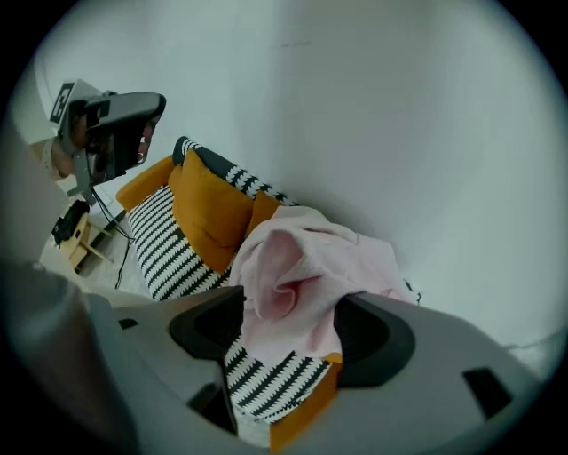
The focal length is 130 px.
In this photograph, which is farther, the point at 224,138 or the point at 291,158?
the point at 224,138

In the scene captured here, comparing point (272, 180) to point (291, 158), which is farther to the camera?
point (272, 180)

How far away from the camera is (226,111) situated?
34.1 centimetres

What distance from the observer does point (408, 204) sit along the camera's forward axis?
197mm

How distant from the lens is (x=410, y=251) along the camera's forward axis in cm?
24.0

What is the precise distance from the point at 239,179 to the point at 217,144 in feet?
0.72

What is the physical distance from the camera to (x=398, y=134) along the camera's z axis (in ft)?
0.48

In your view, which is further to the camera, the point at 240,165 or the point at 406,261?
the point at 240,165

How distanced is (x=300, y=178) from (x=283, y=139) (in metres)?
0.11

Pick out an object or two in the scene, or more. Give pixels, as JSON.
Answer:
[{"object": "cloth", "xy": [303, 267]}]

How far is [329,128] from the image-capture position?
0.22 m

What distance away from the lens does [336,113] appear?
189mm

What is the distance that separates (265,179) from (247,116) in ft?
0.65

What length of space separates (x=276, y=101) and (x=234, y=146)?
249 mm

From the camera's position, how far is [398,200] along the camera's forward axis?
20.8 cm

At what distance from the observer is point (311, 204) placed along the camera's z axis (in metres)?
0.37

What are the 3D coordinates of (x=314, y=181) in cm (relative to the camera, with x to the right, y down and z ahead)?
(7.0, -11.0, 32.1)

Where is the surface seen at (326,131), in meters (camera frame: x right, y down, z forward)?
(0.077, -0.184, 0.226)
